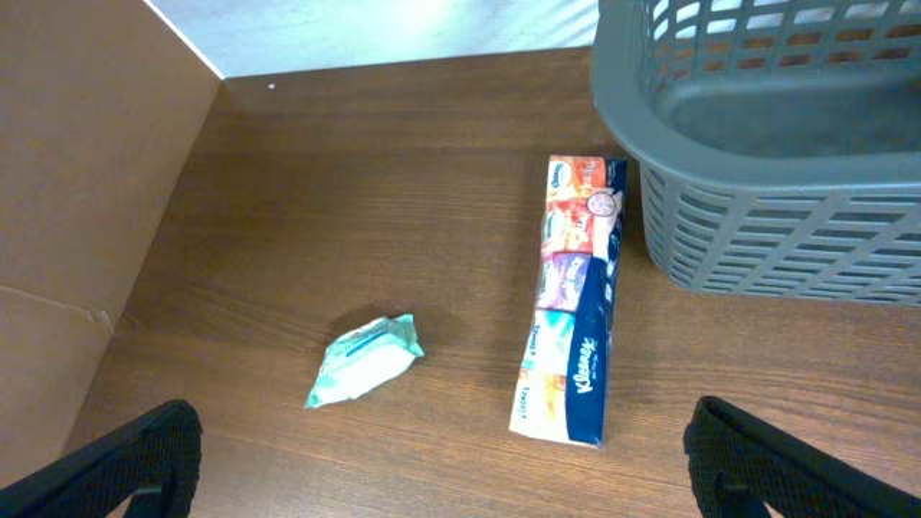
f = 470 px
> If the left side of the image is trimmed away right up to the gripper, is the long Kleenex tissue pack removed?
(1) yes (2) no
2
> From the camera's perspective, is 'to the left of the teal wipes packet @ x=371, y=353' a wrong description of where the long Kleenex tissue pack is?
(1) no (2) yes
2
